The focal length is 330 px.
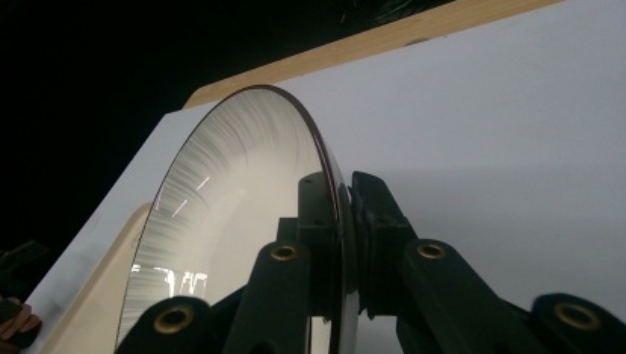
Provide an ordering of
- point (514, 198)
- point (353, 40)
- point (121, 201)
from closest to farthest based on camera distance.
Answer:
point (514, 198) → point (353, 40) → point (121, 201)

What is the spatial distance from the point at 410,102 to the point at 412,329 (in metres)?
0.28

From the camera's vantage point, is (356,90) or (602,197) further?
(356,90)

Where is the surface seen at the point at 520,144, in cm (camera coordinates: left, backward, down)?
(-14.8, -23.3, -2.3)

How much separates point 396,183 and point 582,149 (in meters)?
0.12

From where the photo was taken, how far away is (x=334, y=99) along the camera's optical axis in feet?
1.29

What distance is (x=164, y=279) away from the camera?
0.645 feet

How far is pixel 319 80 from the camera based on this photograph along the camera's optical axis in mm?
436

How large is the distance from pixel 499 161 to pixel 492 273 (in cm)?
8.4

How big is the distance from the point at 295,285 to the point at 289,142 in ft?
0.35

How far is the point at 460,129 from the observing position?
10.59 inches

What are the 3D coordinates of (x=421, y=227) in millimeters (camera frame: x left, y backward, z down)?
(-77, -236, 36)

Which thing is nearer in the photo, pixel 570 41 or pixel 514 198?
pixel 514 198

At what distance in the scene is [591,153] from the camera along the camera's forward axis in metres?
0.20

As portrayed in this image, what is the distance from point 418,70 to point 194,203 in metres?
0.26

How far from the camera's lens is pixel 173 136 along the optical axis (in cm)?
61.3

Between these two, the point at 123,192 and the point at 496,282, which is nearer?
the point at 496,282

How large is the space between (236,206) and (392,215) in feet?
0.41

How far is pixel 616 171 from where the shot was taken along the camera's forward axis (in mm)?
192

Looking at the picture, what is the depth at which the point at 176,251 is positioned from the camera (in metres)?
0.20

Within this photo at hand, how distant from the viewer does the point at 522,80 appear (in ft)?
0.86

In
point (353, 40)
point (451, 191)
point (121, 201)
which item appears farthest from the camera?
point (121, 201)

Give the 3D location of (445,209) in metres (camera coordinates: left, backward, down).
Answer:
(-0.094, -0.234, 0.023)
